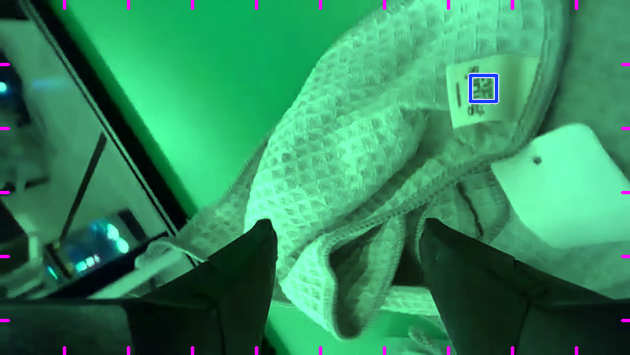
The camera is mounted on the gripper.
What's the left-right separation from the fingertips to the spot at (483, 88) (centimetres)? 5.0 cm right
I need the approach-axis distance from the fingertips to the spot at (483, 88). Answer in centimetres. 2.2 cm
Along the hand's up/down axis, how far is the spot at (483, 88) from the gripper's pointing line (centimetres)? 4.7 cm up
